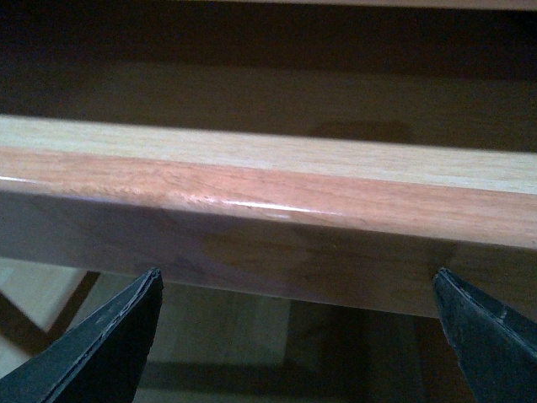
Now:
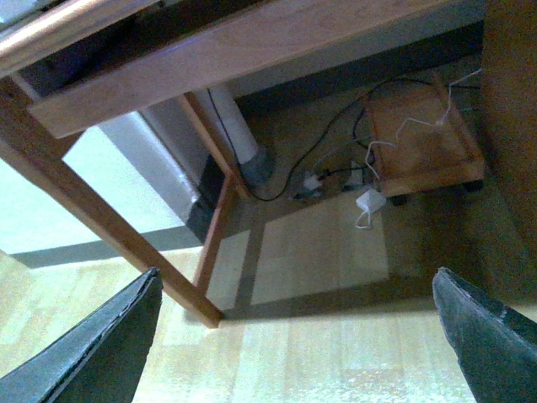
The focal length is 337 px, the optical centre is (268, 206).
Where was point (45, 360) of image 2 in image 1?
on the gripper
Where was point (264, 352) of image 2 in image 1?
out of view
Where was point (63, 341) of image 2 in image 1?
on the gripper
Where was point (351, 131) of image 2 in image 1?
hidden
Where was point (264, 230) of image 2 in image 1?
hidden
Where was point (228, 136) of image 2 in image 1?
hidden
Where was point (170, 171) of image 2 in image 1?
hidden
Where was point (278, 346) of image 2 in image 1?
out of view
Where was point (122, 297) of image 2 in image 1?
on the gripper
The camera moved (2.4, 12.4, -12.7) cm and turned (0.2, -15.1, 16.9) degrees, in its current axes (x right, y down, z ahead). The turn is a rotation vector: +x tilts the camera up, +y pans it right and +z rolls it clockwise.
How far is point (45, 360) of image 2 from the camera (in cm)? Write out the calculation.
Same point in image 1: it moves with the camera, so can't triangulate
Estimated depth ~ 6.5 cm
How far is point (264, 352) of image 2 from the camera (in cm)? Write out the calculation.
Same point in image 1: out of view, so can't triangulate
Estimated depth ~ 80.1 cm
